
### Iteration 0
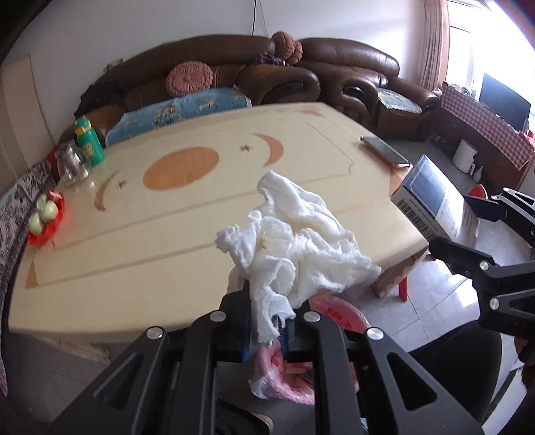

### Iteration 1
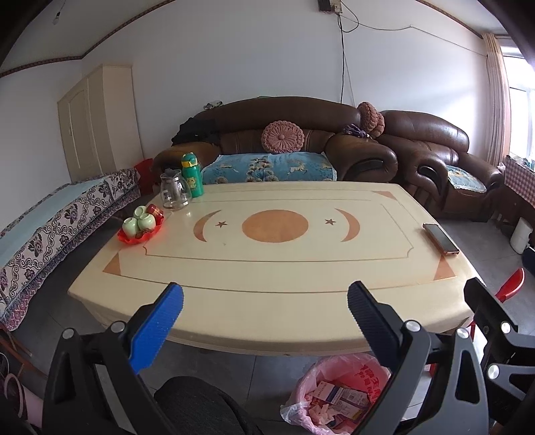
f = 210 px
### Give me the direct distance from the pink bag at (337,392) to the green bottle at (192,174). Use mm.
983 millimetres

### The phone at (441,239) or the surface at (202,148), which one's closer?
the phone at (441,239)

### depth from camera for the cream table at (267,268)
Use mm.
491 millimetres

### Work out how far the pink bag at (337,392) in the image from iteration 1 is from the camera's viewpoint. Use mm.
435 millimetres

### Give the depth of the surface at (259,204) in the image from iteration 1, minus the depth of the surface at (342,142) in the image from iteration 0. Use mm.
243 millimetres

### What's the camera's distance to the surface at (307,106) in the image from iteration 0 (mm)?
784 millimetres

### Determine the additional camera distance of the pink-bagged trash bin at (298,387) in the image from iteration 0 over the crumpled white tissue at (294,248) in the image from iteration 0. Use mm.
295 millimetres

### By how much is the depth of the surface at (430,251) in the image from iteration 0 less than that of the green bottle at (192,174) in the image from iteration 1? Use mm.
727 millimetres

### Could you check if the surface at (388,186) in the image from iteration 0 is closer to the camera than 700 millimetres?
yes

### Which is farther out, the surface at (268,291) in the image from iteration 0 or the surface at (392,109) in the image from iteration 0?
the surface at (392,109) in the image from iteration 0

